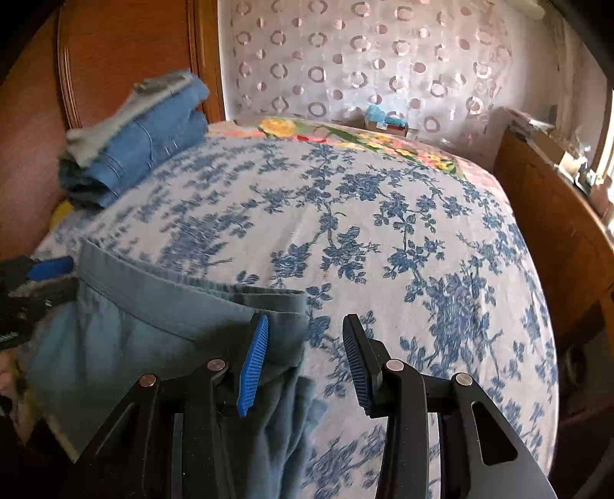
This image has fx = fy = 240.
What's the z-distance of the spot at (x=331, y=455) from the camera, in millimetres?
Around 94mm.
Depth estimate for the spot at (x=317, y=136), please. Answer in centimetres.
99.9cm, roughly.
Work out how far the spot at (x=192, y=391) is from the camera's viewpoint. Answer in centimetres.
It's roughly 6.1cm from the lens.
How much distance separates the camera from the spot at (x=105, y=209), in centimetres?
Estimated at 23.2cm.
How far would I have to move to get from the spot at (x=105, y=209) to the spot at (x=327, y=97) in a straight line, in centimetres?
It comes to 178.7cm.
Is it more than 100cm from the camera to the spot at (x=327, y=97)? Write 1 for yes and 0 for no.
1
